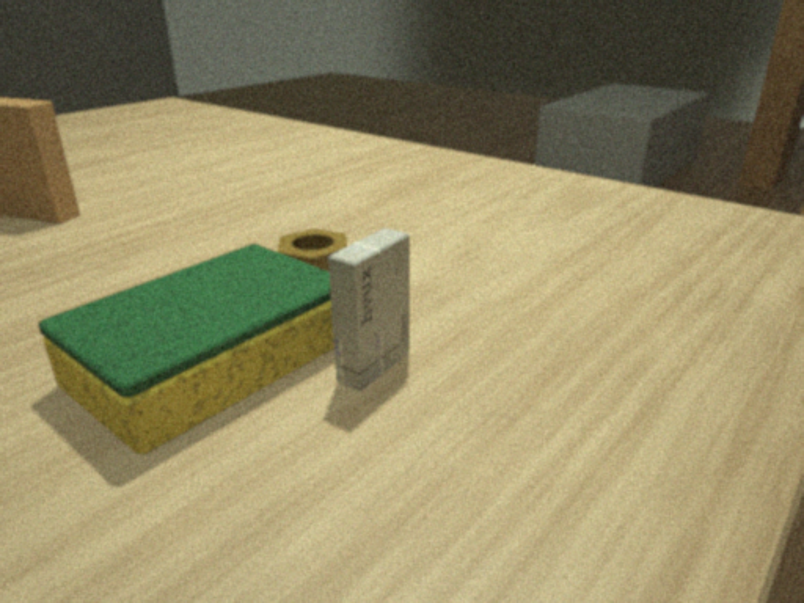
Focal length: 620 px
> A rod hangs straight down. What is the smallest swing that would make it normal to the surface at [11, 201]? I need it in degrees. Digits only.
90
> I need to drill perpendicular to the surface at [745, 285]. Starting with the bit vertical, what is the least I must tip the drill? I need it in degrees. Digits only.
0
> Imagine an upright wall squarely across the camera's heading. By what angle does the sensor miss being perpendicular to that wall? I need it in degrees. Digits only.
62
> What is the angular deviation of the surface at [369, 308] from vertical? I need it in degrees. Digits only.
0
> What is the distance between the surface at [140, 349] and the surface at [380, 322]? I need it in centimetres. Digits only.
9
